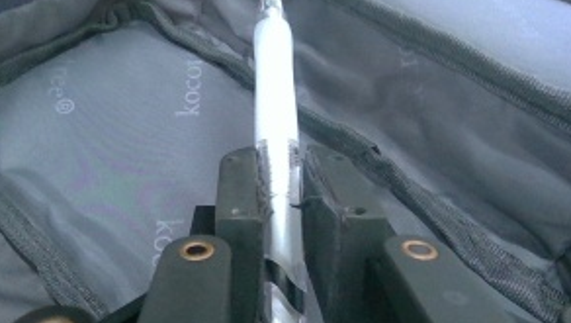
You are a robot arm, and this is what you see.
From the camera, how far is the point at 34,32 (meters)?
0.141 m
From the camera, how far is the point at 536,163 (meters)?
0.124 m
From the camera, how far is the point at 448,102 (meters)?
0.134 m
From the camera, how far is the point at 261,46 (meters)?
0.127 m
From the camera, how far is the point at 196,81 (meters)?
0.156 m
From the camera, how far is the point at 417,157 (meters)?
0.145 m
